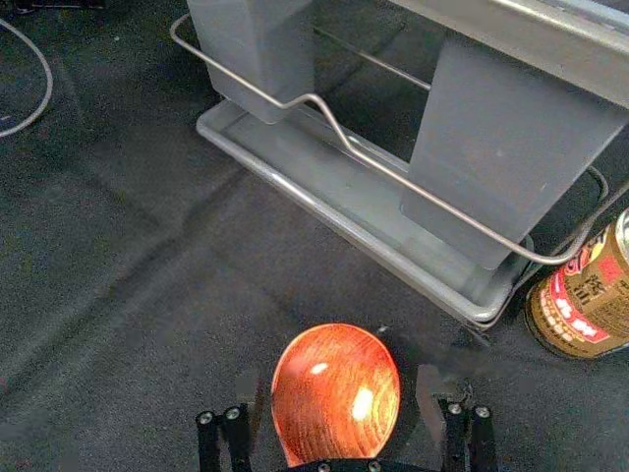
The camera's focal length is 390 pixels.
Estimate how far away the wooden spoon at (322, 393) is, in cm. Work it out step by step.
Real span ≈ 6.3 cm
Edge pixels: (271, 400), (399, 385)
Span in the image = √((399 − 271)² + (400 − 385)²) = 129 px
Distance from the camera = focal length × real span ÷ span in the image = 390 × 6.3 ÷ 129 = 19.0 cm
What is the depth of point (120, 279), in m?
0.24
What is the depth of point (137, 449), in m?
0.20
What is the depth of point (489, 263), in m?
0.19
